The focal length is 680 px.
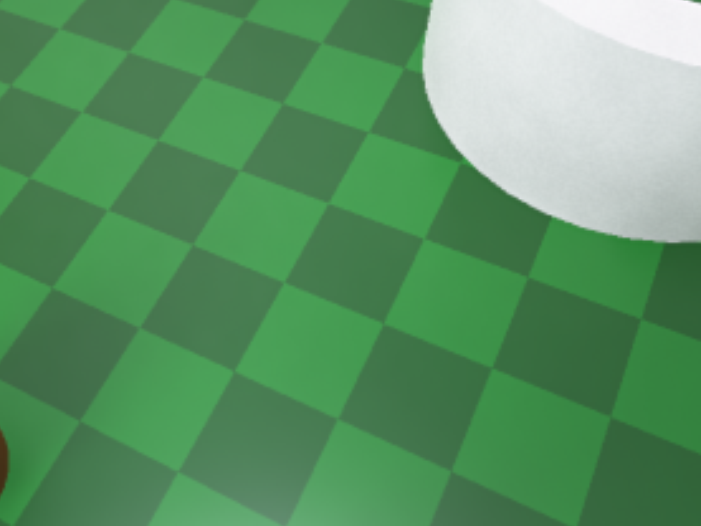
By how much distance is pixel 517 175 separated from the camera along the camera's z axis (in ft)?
0.540

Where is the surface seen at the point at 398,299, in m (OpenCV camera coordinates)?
(0.010, 0.008, 0.154)

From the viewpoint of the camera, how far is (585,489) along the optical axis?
0.443ft

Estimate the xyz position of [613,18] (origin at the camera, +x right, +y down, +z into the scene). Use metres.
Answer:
(0.044, -0.042, 0.131)

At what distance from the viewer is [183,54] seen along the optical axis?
0.190 meters

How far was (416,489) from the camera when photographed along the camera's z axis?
0.133 meters

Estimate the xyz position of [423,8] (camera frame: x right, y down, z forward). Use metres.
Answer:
(0.019, -0.070, 0.202)

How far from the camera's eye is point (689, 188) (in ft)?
0.490

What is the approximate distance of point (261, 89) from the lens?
7.27 inches

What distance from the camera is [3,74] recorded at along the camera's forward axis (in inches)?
7.25

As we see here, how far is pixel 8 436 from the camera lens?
13.2 cm

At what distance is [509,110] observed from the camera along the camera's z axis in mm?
154
